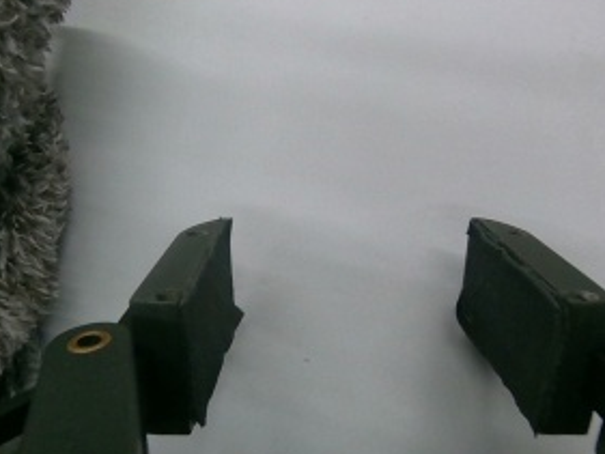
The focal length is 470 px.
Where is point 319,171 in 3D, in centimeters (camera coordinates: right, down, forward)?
(0.5, -1.6, 13.5)

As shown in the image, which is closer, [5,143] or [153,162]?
[5,143]

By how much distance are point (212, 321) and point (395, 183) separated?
68mm

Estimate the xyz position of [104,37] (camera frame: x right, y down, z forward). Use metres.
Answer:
(-0.073, -0.070, 0.172)

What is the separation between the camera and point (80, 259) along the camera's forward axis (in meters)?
0.150

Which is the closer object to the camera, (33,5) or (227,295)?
(227,295)

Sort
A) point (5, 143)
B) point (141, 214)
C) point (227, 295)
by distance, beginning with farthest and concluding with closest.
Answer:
point (141, 214) → point (5, 143) → point (227, 295)

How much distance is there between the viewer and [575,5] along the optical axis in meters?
0.138

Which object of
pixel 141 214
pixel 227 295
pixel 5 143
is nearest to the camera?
pixel 227 295

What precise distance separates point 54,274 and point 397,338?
0.342 feet

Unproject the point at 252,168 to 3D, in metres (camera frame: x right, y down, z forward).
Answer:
(-0.015, -0.018, 0.141)

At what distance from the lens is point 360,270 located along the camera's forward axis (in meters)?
0.126

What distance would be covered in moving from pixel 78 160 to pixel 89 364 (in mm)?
117

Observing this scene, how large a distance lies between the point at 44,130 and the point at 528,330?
0.482ft

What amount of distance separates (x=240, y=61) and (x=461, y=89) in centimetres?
7.0

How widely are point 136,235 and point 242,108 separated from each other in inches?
2.04

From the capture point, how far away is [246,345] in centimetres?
12.8

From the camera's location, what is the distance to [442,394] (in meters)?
0.114

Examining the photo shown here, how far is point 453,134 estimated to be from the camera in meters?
0.130

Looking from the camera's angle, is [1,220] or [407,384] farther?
[1,220]

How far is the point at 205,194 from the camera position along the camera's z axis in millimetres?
144

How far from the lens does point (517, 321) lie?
0.254ft

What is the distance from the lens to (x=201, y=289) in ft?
0.256
